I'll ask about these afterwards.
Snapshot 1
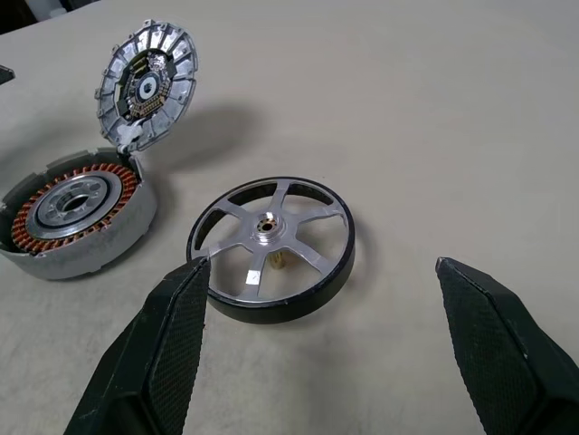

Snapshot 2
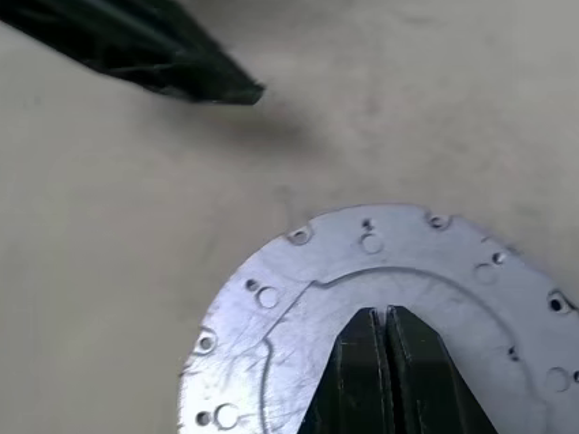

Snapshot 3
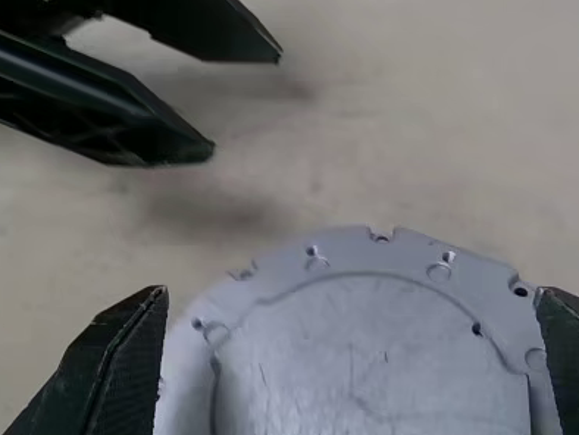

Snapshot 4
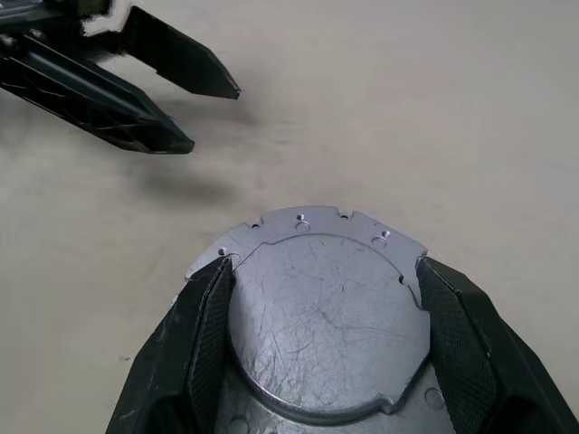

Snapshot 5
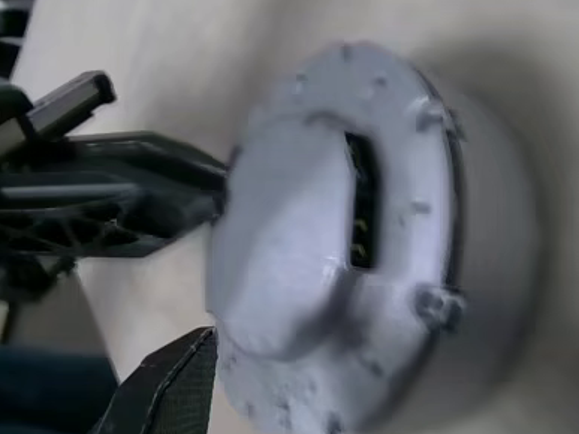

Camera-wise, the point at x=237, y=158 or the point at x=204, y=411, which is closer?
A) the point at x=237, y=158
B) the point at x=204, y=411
B
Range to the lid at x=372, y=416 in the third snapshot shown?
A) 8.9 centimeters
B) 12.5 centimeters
A
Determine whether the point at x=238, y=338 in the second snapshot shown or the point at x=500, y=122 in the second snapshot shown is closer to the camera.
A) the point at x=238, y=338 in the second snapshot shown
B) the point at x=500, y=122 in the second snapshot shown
A
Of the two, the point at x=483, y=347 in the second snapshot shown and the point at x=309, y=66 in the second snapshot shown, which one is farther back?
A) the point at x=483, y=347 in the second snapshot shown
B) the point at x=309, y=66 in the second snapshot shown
B
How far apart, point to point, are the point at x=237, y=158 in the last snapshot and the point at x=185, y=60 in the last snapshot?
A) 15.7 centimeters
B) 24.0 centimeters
A
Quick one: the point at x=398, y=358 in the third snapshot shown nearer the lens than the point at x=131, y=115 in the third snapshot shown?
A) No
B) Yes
B
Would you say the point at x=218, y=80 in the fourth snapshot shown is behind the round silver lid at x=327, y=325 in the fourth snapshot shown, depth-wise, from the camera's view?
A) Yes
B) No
A
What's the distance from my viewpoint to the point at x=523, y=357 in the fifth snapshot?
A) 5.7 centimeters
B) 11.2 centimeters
B
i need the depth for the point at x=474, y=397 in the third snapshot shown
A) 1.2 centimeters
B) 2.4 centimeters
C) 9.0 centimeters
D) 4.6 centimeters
C
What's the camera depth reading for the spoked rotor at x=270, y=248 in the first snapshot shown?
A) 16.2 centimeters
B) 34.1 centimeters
A
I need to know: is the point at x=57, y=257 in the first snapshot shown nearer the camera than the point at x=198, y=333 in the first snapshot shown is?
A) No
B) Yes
A
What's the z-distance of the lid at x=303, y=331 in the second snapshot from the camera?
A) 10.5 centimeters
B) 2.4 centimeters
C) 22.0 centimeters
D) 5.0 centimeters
A
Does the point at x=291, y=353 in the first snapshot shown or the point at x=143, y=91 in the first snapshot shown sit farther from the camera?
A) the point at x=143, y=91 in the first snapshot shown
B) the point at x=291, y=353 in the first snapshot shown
A
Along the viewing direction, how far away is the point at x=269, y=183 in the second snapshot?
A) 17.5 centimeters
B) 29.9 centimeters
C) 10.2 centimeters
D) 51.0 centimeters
A
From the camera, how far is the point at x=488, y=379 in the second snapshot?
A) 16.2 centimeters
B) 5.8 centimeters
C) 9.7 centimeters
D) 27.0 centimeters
C
